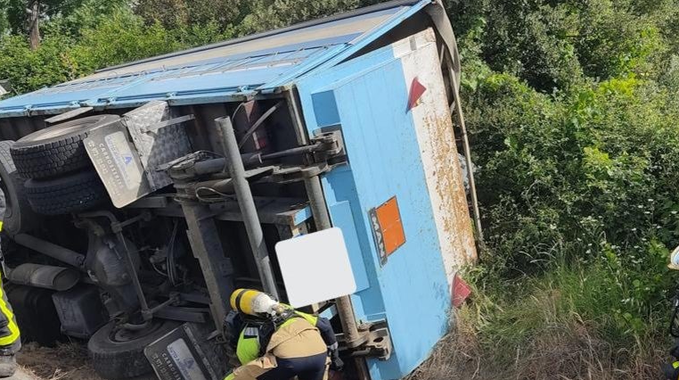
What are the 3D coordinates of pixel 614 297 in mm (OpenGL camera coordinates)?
(1753, -685, -4633)

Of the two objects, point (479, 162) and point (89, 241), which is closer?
point (89, 241)

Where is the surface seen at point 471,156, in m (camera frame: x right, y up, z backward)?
(1.26, 0.32, -6.94)

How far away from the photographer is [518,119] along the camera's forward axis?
6.79 m

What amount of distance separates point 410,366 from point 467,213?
1.56 m

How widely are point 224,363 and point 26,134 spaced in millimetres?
2847

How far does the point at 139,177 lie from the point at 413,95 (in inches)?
77.3

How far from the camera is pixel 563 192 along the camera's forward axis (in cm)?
583

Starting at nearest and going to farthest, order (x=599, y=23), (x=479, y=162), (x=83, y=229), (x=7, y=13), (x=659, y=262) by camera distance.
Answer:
(x=659, y=262)
(x=83, y=229)
(x=479, y=162)
(x=599, y=23)
(x=7, y=13)

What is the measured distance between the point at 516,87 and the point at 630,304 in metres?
3.65

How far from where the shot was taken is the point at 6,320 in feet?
14.8

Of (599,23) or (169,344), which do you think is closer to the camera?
(169,344)

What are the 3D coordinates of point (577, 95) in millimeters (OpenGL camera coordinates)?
(2282, 899, -6974)

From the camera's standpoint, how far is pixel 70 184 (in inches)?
186

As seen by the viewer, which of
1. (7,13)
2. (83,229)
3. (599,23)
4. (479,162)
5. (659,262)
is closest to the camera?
(659,262)

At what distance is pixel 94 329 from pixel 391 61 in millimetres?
3045

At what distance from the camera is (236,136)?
4.40 metres

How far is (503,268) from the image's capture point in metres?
5.77

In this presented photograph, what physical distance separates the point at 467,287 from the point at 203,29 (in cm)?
1254

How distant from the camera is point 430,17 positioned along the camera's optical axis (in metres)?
5.95

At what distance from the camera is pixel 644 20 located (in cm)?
990

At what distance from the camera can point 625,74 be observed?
30.8ft

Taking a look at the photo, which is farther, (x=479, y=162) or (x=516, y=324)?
(x=479, y=162)
